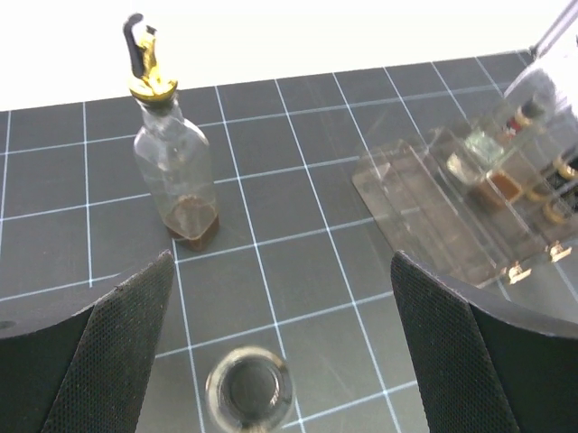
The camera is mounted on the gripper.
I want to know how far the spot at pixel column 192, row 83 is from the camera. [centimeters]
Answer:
59.5
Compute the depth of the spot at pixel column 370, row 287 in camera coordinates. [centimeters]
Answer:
46.9
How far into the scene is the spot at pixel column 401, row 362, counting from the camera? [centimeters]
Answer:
42.9
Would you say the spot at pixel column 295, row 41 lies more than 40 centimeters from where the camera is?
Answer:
yes
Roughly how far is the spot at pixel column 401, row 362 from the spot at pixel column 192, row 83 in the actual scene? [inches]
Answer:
20.8
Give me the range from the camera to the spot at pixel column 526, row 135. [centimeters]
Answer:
49.8
